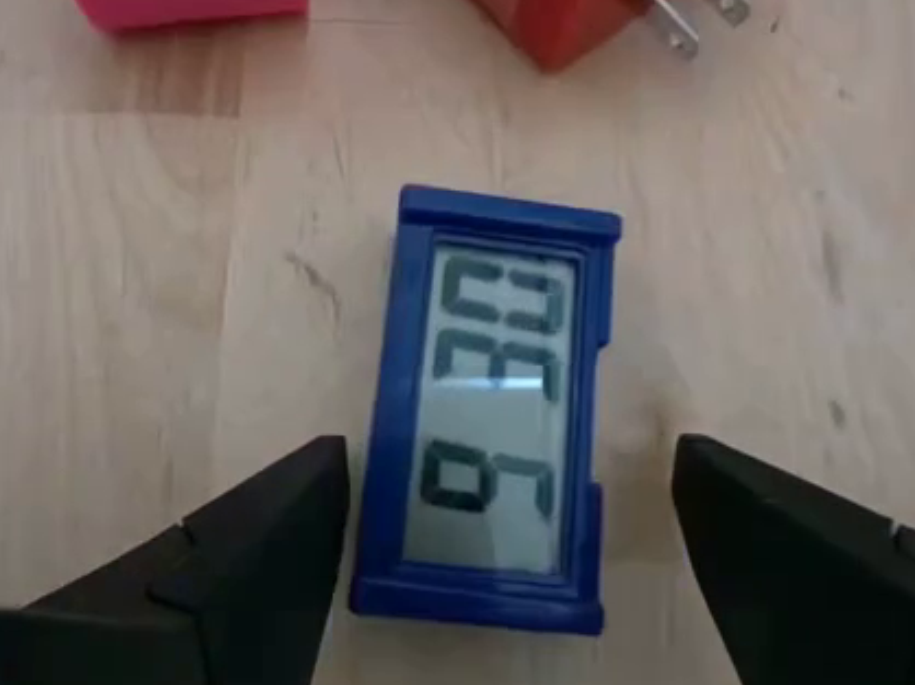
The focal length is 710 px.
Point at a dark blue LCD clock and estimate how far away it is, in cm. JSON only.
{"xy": [484, 500], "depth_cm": 9.8}
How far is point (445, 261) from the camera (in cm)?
10.6
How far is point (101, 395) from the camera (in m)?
0.111
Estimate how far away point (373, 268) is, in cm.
11.9
